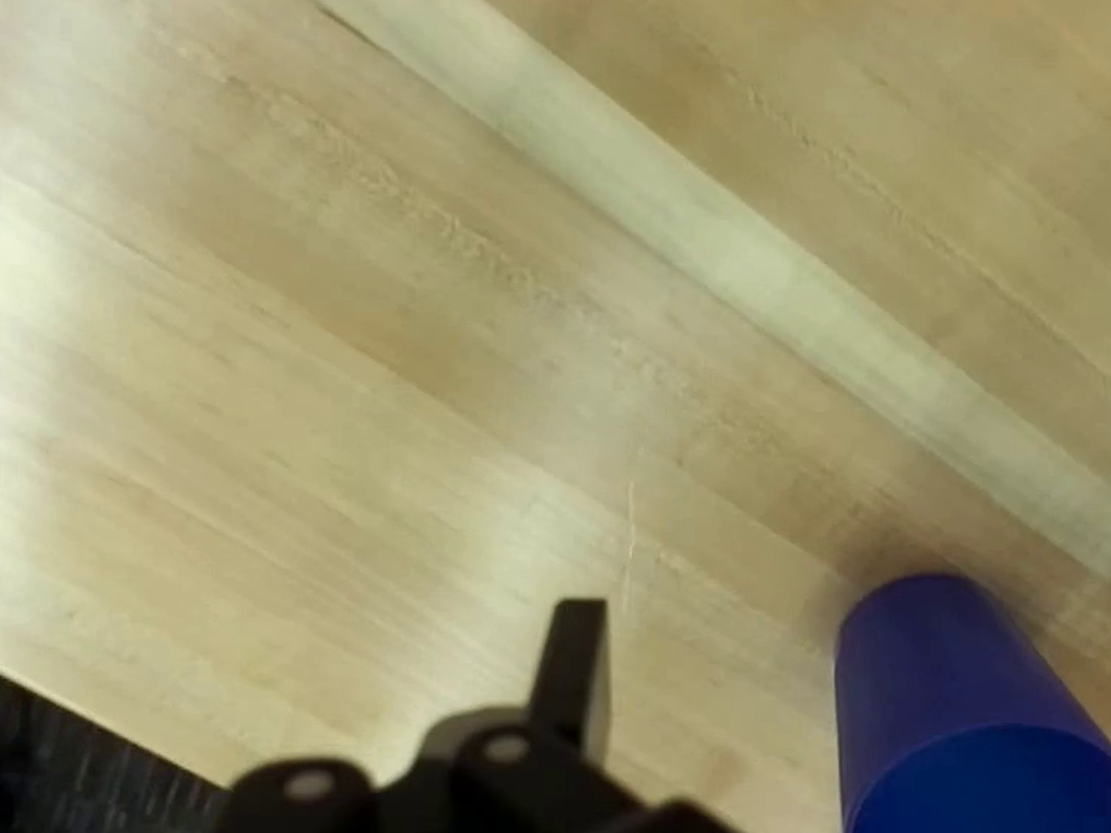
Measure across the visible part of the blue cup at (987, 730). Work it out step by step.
True size ~ 7.2 cm
Edges: (837, 736), (1098, 726)
Size in the image = sqrt((1098 - 837)**2 + (736 - 726)**2) = 261 px
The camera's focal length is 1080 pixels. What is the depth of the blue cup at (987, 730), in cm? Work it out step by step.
Depth = focal length * true size / size in the image = 1080 * 7.2 / 261 = 29.8 cm
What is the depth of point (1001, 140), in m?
0.306
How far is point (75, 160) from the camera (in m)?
0.305
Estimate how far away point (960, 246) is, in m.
0.319
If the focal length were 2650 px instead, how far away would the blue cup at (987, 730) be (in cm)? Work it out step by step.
Depth = focal length * true size / size in the image = 2650 * 7.2 / 261 = 73.1 cm
